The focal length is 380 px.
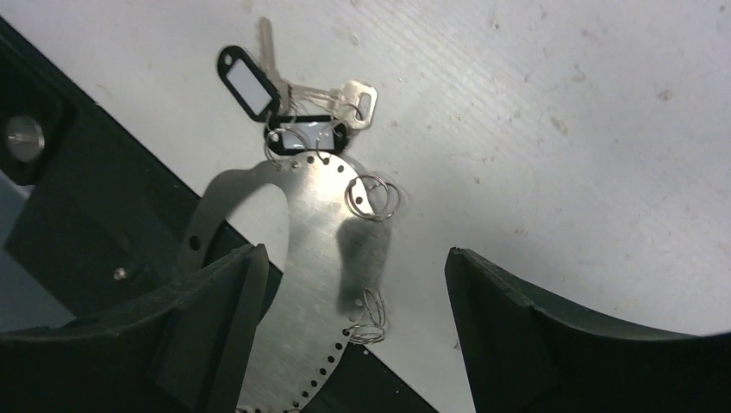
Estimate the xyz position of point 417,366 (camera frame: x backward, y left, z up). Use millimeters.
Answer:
(-210, -31, -91)

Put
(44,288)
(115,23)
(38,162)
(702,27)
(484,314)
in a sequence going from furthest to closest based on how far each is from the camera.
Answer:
(44,288) → (38,162) → (115,23) → (702,27) → (484,314)

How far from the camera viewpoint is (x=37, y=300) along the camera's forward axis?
0.879ft

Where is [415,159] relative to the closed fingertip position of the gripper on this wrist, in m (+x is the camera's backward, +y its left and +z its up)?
(-0.045, -0.030, 0.042)

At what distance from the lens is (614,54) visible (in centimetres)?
16.7

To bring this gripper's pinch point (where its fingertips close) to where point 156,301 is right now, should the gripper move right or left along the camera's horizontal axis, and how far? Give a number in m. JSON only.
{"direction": "left", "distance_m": 0.045}

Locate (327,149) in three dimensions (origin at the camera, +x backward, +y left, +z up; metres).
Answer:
(-0.203, 0.019, 0.031)

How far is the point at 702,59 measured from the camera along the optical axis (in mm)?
160

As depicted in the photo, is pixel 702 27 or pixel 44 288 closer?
pixel 702 27

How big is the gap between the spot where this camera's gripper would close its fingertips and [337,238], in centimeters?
6.2

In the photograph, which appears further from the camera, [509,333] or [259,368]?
[259,368]

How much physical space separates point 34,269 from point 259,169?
0.192 meters

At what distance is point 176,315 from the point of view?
0.079 metres

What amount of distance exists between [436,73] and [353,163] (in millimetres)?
62

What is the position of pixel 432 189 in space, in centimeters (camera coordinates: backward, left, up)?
(-19.4, -3.6, 0.8)

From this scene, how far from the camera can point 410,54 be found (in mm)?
187

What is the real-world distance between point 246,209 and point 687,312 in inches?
9.14

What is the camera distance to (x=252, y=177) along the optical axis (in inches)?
8.52

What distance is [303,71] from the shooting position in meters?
0.201

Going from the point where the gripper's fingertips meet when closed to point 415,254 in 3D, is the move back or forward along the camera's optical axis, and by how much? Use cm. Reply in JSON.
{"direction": "forward", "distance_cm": 5.2}

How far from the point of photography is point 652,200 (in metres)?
0.172

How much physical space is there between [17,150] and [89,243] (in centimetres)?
7.7

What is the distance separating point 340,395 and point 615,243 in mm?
170

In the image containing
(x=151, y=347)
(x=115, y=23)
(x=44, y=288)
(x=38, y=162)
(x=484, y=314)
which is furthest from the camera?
(x=44, y=288)

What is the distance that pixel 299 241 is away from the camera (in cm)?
21.5

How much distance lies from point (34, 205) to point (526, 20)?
325 mm
